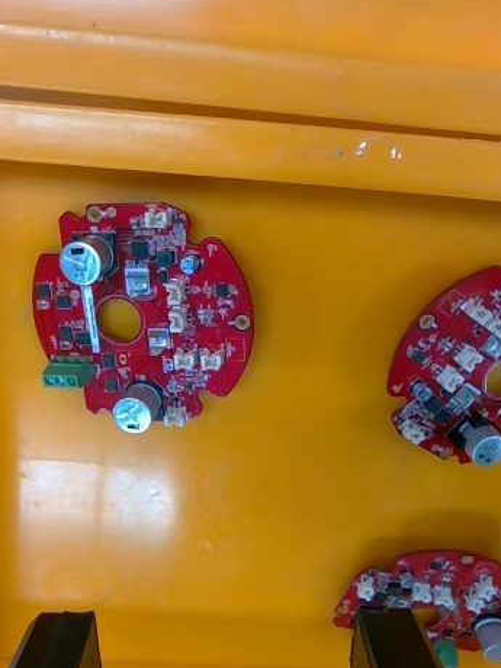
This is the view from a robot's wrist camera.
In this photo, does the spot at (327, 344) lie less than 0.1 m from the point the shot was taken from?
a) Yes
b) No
b
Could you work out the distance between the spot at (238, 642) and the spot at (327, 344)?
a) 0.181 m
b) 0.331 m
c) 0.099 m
a
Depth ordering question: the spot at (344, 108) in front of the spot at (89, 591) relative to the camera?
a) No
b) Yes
b
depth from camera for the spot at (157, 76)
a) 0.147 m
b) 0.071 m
a
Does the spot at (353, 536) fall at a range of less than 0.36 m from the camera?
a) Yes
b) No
a
